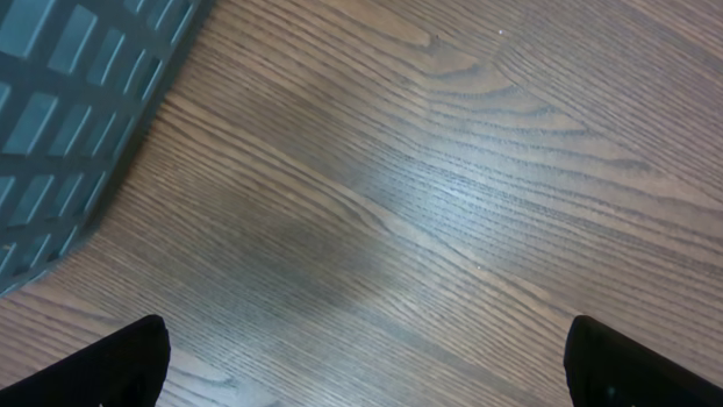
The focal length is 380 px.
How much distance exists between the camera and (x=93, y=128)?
0.605 feet

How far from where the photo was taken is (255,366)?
0.275 meters

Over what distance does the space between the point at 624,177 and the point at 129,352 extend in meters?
0.320

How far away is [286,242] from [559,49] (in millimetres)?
242

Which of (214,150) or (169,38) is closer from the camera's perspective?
(169,38)

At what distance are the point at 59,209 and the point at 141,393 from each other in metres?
0.159

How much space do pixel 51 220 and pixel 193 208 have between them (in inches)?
3.40

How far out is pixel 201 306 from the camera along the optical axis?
0.271 m

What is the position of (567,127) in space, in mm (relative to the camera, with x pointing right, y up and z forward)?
(151, 56, 274)

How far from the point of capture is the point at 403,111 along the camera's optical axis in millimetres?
270

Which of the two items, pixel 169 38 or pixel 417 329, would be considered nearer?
pixel 169 38

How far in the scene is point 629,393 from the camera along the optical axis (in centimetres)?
7.1

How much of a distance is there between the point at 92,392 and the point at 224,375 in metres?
0.233

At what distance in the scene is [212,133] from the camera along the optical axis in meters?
0.265

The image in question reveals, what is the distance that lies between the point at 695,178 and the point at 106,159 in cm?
40.2

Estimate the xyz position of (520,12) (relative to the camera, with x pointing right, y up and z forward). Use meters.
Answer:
(0.114, 0.138, 0.269)

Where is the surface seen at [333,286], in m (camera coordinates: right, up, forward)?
(-0.021, -0.060, 0.274)

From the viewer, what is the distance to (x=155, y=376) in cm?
8.6

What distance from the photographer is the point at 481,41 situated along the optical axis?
269 mm

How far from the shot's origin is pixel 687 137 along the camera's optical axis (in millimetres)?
278

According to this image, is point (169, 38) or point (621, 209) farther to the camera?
point (621, 209)
